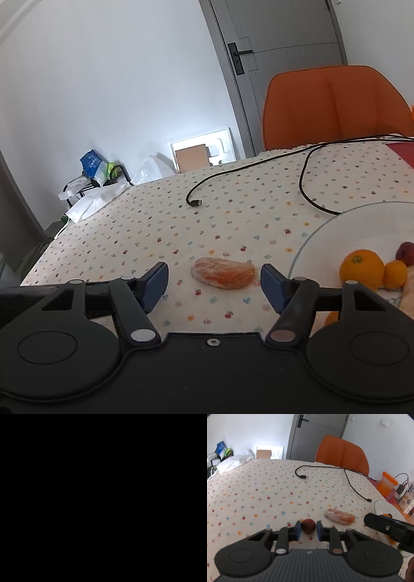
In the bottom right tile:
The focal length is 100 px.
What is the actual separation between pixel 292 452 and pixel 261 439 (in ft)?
1.92

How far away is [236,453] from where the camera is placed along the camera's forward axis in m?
1.18

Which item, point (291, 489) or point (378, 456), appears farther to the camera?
point (378, 456)

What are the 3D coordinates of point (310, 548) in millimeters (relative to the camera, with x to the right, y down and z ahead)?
(2, 78, 143)

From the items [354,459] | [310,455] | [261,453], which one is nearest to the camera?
[354,459]

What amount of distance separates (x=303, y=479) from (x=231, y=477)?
0.24 m

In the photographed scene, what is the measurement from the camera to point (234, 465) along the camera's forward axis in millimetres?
250

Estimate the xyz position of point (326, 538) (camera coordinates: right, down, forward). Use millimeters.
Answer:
(19, 42, 100)

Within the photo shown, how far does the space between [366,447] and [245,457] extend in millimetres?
1268

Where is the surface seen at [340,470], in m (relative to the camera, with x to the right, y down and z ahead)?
(0.157, -0.153, 0.451)

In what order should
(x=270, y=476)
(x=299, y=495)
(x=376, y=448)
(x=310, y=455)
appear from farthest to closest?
(x=310, y=455), (x=376, y=448), (x=270, y=476), (x=299, y=495)

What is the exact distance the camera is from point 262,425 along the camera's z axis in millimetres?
1009

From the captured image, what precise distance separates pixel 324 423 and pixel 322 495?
1.56 meters

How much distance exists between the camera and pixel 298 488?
253mm

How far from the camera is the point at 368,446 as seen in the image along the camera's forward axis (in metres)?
0.89

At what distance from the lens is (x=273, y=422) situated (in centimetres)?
103.6

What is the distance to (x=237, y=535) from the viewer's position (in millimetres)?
121

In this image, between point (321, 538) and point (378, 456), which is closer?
point (321, 538)

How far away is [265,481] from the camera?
0.25m

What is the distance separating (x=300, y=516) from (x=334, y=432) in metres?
1.71

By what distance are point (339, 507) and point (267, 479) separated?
21.0 cm

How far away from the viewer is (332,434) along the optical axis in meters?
1.33

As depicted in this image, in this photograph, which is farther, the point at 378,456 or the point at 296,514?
the point at 378,456
